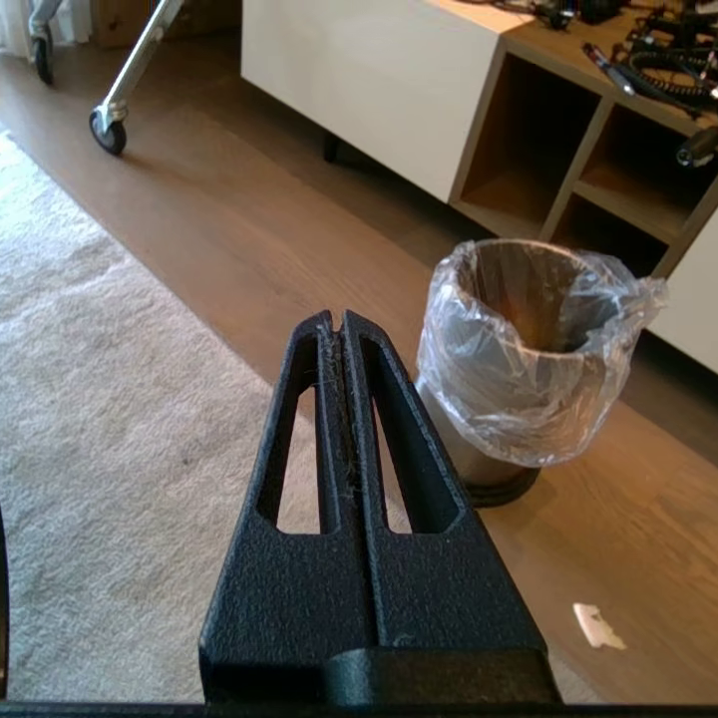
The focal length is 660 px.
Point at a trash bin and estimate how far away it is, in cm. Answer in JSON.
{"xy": [539, 307], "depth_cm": 82.9}
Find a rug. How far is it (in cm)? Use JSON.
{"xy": [118, 400], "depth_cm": 100.2}
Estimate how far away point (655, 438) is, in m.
1.01
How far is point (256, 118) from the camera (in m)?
1.56
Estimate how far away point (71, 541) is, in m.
0.85
